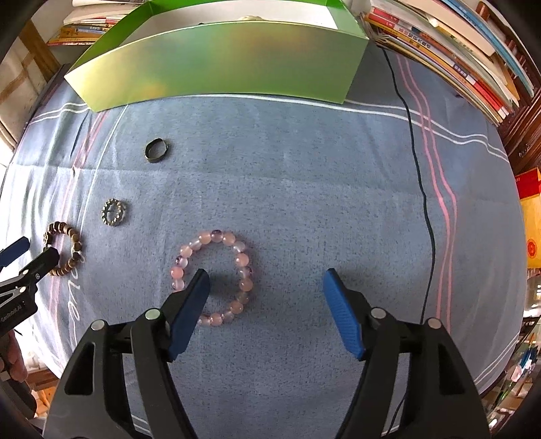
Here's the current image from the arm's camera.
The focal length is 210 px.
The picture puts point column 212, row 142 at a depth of 6 inches.
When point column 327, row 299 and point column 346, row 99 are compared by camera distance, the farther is point column 346, row 99.
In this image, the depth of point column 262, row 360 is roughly 4 inches.
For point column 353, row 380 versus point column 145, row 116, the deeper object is point column 145, row 116.
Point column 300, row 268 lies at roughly 5 inches from the camera.
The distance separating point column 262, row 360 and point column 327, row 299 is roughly 2 inches.
